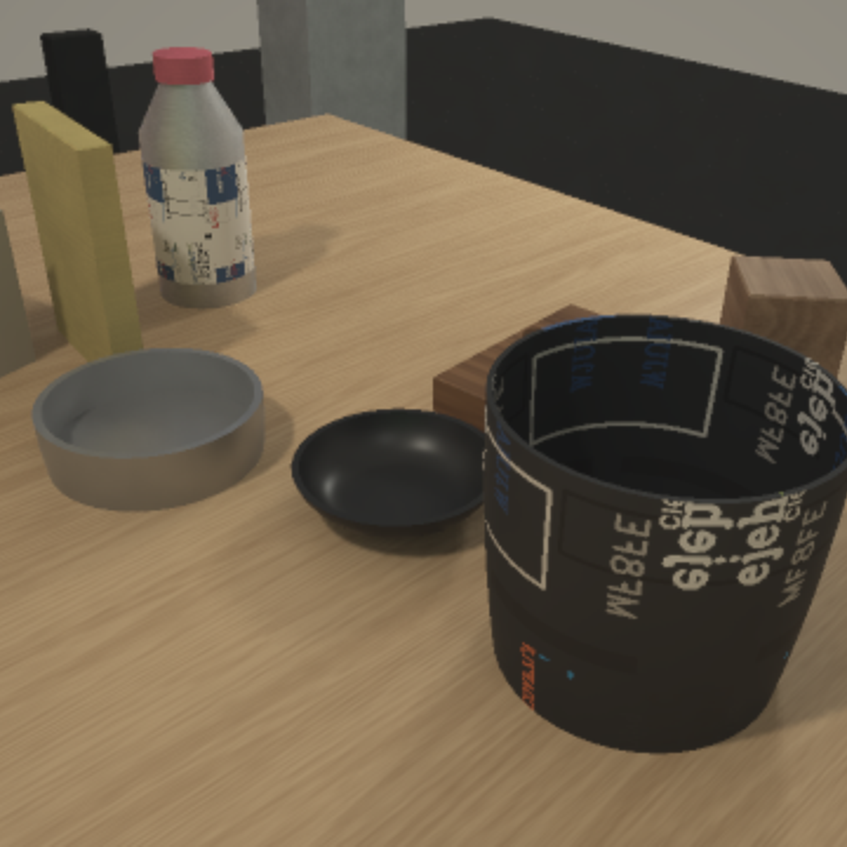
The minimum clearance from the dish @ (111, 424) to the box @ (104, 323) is 0.8 cm.
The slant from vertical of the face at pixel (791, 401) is 1 degree.
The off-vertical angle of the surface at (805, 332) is 0 degrees.
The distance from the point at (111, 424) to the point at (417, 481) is 14.2 cm.
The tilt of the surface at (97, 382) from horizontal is 88 degrees.
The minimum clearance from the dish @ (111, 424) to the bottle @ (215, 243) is 10.1 cm.
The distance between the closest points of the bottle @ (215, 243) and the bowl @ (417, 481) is 17.4 cm.
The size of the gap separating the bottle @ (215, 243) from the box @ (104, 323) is 4.8 cm.
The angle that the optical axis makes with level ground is 31 degrees.
